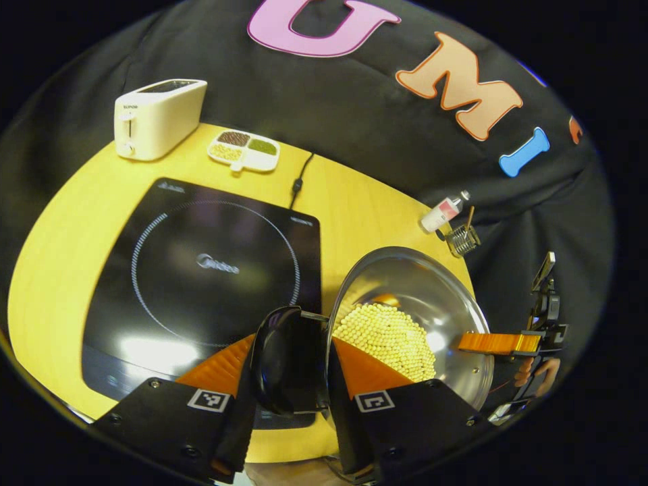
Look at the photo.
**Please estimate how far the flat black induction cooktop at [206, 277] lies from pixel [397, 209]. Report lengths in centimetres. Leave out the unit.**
53.9

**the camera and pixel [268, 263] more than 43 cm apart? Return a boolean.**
False

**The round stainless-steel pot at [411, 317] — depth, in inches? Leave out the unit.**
9.6

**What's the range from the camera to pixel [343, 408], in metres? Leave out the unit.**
0.067

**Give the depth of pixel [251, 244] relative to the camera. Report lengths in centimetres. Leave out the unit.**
24.7

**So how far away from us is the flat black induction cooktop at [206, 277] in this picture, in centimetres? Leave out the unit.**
20.0

